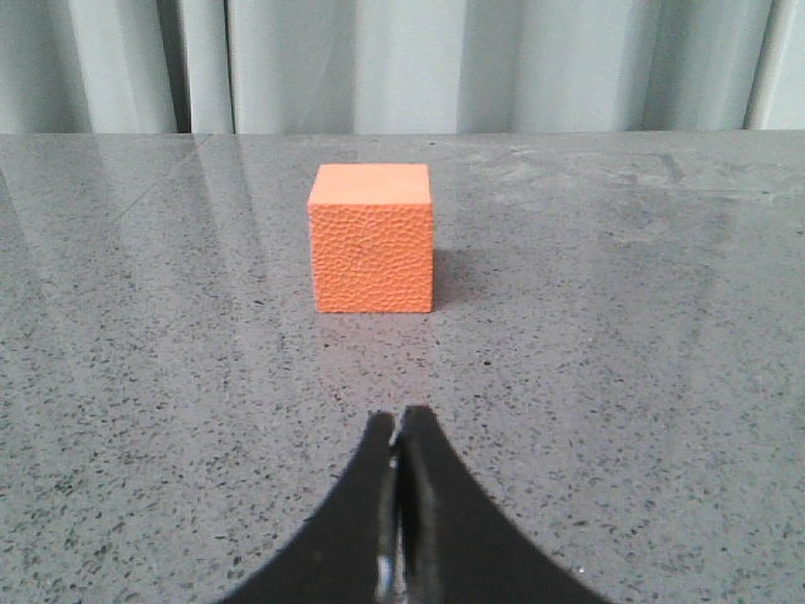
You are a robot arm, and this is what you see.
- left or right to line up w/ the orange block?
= left
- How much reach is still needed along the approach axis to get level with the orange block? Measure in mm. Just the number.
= 187
